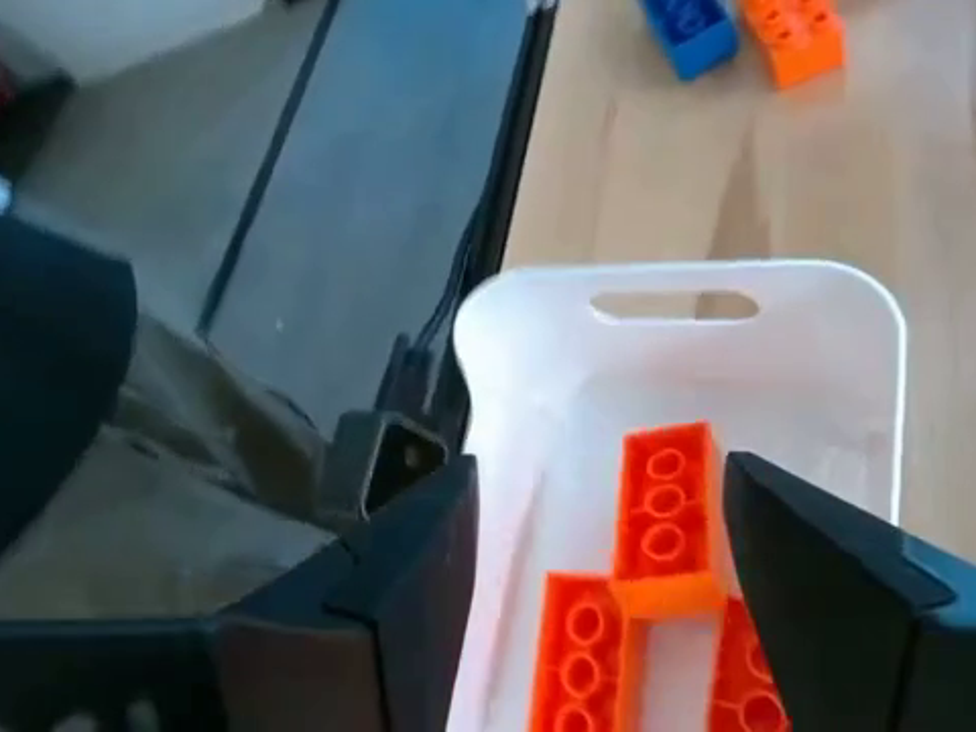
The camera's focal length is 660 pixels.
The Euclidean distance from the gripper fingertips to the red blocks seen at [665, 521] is 0.107m.
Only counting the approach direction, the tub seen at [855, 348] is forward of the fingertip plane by 0.087m.
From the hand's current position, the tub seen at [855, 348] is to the right.
